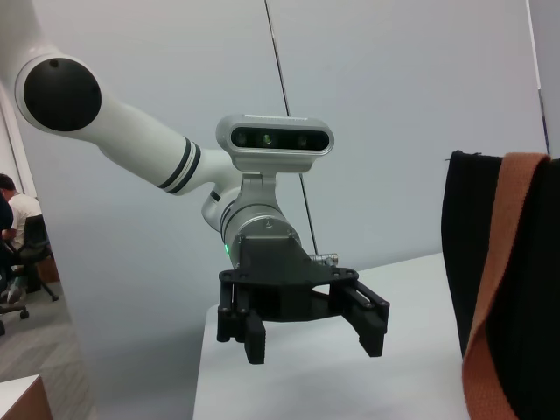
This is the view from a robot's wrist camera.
the spot at <78, 192> depth estimate: 815 mm
the spot at <34, 358>-the spot at <336, 374> closer to camera: the spot at <336, 374>
distance camera to the spot at <416, 151>: 883 mm
the spot at <181, 309> depth value: 856 mm
est. distance the spot at <78, 192> to the spot at <526, 53>: 755 mm
distance between the spot at <336, 374> and the spot at <181, 309>: 408 mm
the spot at <526, 53> observed depth: 885 mm
